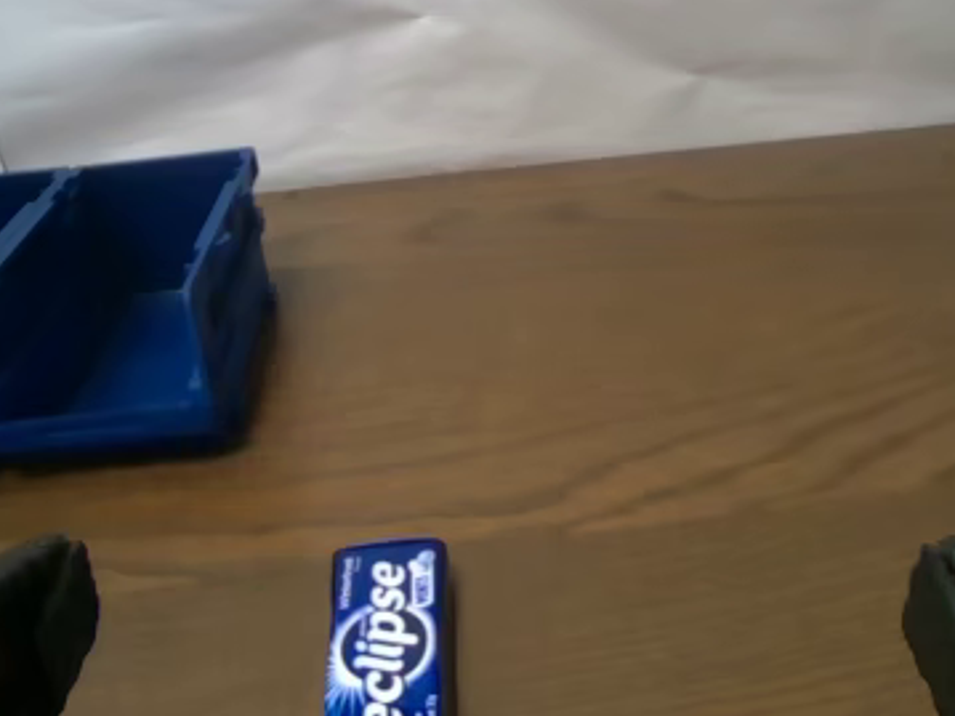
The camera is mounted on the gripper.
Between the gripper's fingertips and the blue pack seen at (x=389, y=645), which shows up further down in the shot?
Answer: the blue pack seen at (x=389, y=645)
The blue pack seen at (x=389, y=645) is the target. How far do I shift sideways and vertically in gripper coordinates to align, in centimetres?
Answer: left 3.9 centimetres / down 15.0 centimetres
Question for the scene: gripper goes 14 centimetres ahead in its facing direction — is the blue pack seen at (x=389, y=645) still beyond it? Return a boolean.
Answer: false
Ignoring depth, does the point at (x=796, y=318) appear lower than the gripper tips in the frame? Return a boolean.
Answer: false
